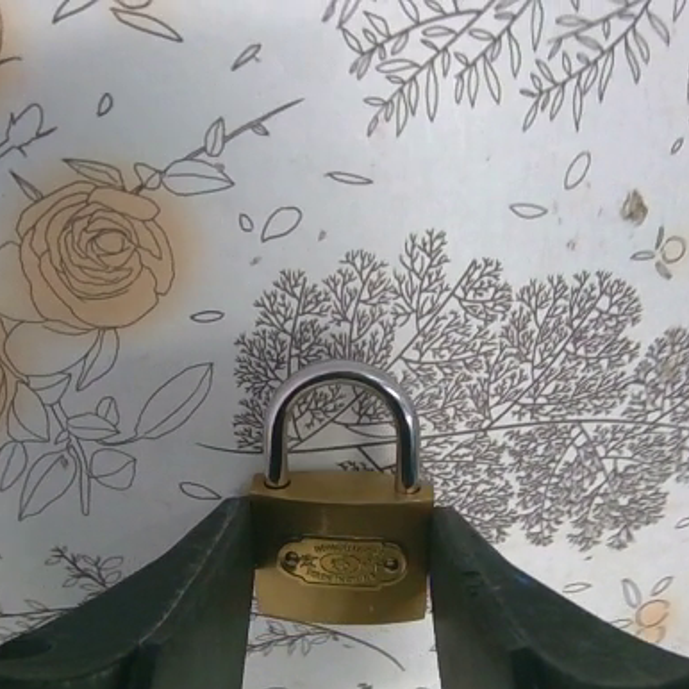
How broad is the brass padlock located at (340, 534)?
3.7 cm
